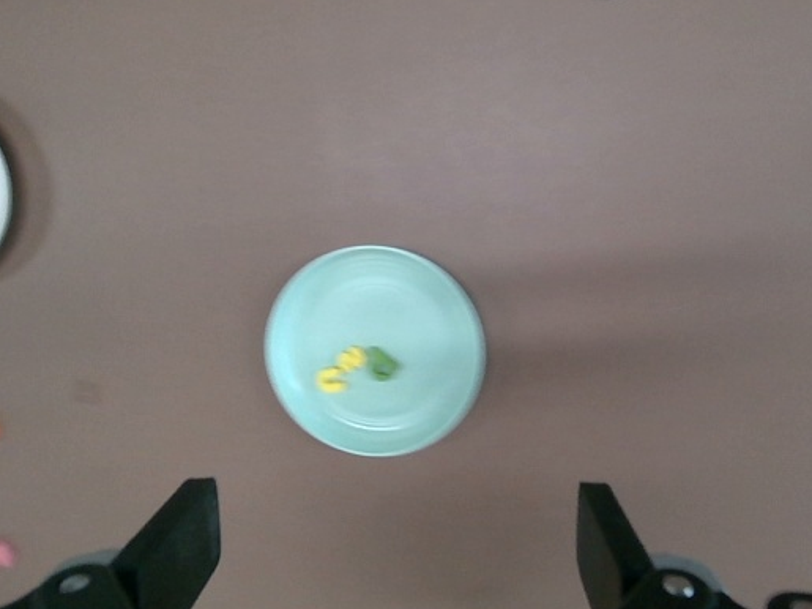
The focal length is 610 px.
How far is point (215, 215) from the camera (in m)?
0.58
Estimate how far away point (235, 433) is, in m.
0.61
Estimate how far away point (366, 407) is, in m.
0.59
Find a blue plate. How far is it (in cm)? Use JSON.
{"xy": [383, 297], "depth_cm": 57.6}
